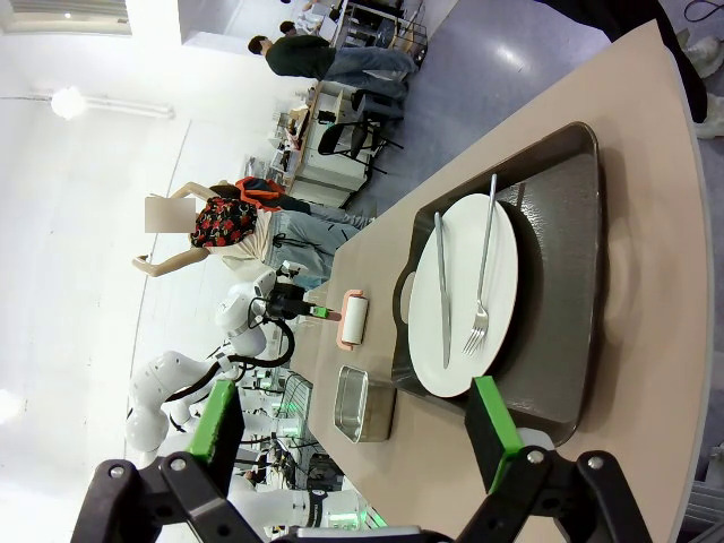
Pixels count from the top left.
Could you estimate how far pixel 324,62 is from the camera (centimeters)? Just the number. 276.9
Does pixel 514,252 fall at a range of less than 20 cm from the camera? no
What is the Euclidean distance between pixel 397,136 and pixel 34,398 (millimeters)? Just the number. 4659
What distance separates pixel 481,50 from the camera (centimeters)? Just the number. 216.5
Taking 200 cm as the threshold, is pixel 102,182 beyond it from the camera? yes
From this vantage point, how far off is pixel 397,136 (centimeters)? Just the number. 348.3
